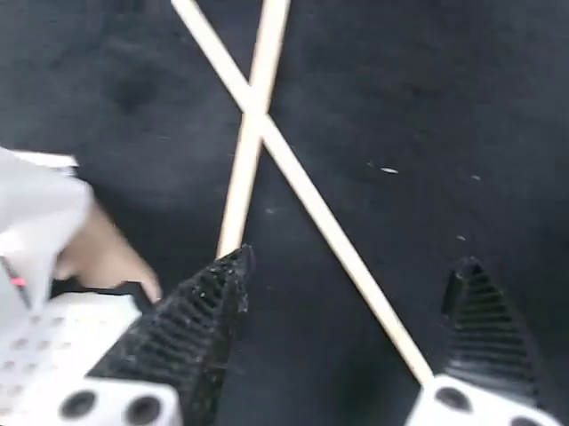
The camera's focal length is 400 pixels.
Give the depth of the spot at (x=237, y=384) relative to the camera. (Unit: cm) Answer: 17
So how far away from us is the spot at (x=203, y=41) in this picture? (Unit: cm) Answer: 16
Camera distance of the spot at (x=196, y=55)? (Unit: cm) Answer: 16
Guess how far the spot at (x=432, y=150) is from the lens. (Unit: cm) Answer: 16
